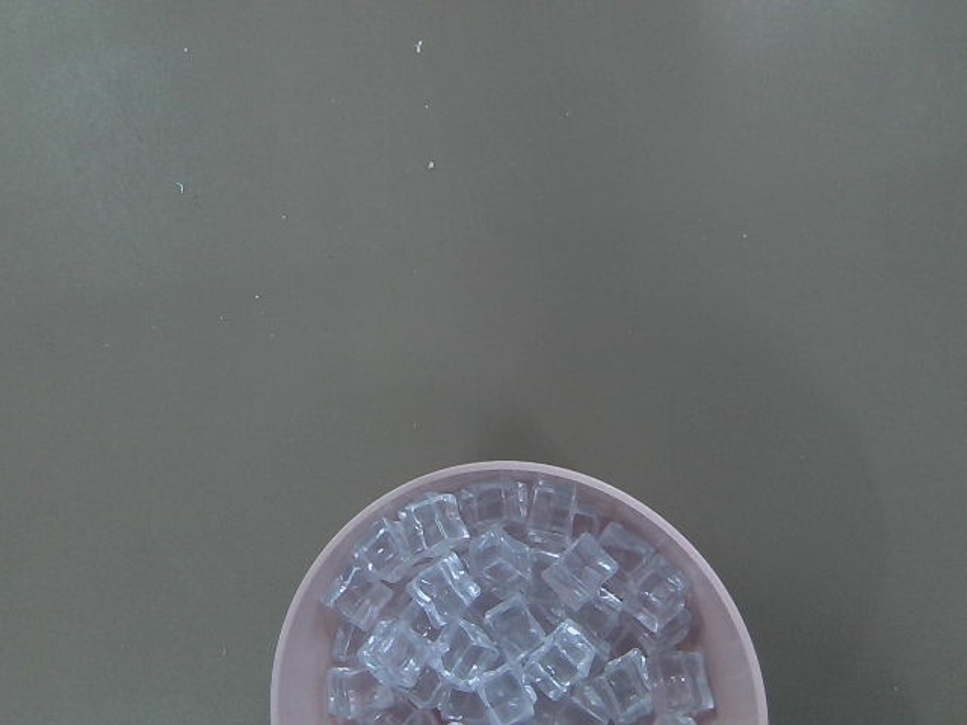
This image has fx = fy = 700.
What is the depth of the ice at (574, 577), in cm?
30.6
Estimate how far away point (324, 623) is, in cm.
31.7
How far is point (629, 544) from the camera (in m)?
0.32
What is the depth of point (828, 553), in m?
0.35
